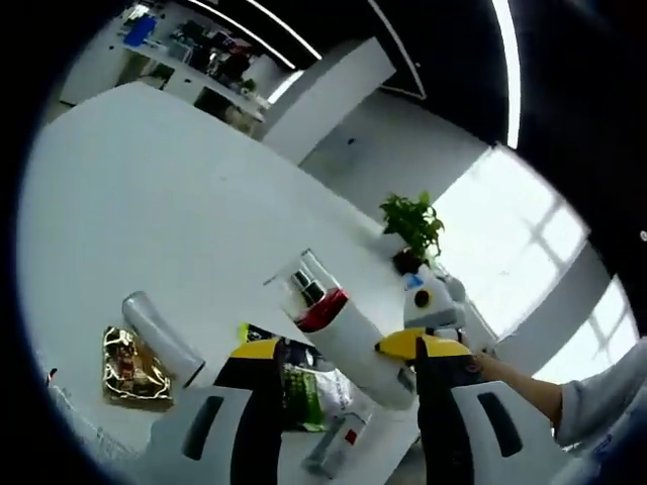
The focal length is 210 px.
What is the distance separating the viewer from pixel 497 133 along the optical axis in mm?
2001

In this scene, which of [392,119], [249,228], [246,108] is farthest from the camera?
[392,119]

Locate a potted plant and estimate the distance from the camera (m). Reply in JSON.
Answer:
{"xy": [412, 227], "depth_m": 0.938}

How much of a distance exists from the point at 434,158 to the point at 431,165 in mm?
118

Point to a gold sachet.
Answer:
(131, 370)

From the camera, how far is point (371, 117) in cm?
289.6

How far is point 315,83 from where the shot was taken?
1.933 meters

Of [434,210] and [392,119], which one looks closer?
[434,210]

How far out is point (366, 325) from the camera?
0.508 feet

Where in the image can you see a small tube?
[339, 445]

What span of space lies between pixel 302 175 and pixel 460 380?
3.580 feet

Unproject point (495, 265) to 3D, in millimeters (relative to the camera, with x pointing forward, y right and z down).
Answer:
(1909, 1643, 181)

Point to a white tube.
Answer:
(162,330)

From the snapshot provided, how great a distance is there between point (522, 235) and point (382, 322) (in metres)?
2.327

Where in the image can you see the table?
(152, 202)

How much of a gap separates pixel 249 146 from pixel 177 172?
52.6 cm

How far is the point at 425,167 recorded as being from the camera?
242.9 centimetres

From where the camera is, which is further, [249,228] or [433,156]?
[433,156]

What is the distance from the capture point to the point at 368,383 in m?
0.145

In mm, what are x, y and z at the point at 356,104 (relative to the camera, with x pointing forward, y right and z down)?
(2389, 150, -1926)

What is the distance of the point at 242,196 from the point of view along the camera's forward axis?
40.7cm

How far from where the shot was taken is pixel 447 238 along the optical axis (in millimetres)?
2229
